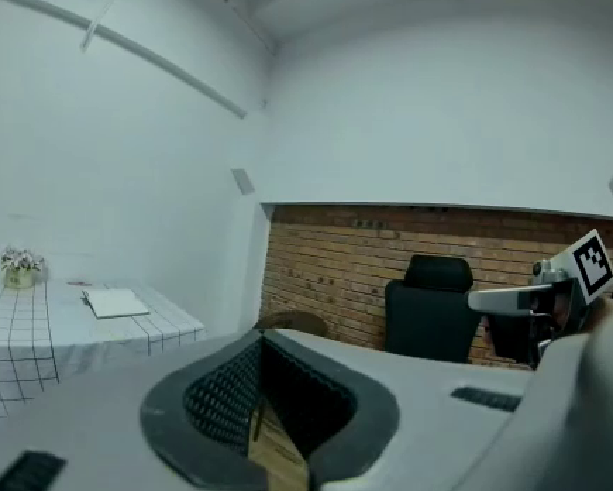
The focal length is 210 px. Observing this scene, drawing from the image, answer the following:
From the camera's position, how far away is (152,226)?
3.421 feet

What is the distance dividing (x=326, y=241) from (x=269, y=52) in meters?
1.964

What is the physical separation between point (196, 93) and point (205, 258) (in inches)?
47.79

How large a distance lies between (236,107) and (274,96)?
1.407ft

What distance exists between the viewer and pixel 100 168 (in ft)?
2.395

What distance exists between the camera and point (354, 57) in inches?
52.04

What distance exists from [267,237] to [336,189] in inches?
27.88

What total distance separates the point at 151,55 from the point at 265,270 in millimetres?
1767

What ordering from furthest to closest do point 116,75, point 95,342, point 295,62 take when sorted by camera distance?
point 295,62, point 116,75, point 95,342

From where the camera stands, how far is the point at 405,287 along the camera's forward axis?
1123mm

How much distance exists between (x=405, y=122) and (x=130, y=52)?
5.708ft

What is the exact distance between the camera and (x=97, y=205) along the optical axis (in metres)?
0.750

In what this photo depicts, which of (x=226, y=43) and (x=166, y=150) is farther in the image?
(x=226, y=43)

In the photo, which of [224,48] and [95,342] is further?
[224,48]

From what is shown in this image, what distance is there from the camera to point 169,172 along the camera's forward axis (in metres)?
1.090

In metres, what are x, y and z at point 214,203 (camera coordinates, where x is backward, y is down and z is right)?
(-1.431, -0.303, -0.662)

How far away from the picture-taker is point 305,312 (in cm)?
149.1

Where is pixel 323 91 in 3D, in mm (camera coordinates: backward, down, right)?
(-1427, -1177, 179)

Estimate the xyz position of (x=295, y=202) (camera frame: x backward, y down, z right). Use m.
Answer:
(-1.470, -0.300, -0.074)

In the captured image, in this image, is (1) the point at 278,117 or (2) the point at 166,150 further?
(1) the point at 278,117

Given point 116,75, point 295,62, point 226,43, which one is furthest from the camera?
point 295,62

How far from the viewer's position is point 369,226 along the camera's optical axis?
4.521 feet

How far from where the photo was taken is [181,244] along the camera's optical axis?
4.020 feet
